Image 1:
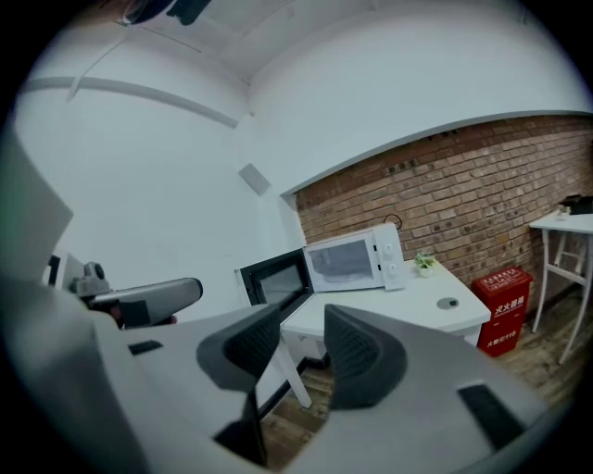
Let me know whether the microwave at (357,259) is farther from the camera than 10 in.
yes
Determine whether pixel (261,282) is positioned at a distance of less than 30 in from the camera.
yes
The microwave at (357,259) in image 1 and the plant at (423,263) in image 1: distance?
15.2 in
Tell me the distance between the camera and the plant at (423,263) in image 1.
18.0 in
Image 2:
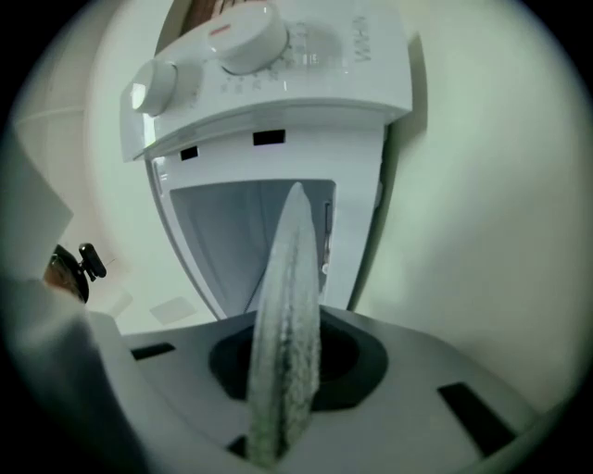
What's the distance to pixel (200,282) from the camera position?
7.6 in
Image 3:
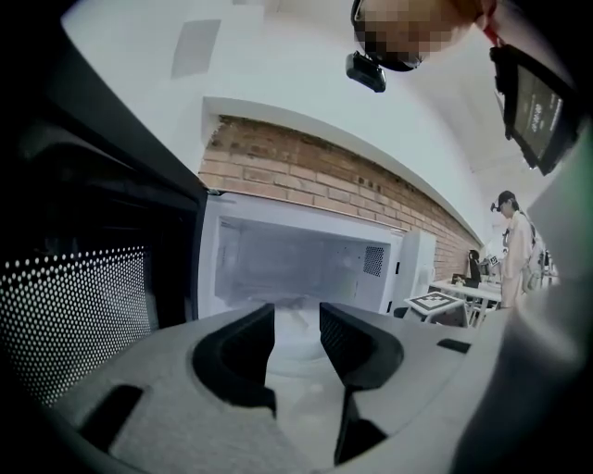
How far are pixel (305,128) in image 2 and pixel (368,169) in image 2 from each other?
2.0 in
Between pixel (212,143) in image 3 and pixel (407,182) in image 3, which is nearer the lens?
pixel (212,143) in image 3
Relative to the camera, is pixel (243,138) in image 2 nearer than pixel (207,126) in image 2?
no
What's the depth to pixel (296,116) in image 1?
32.0 in
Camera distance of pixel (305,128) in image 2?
3.1 in
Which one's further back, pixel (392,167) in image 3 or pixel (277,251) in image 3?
pixel (392,167) in image 3
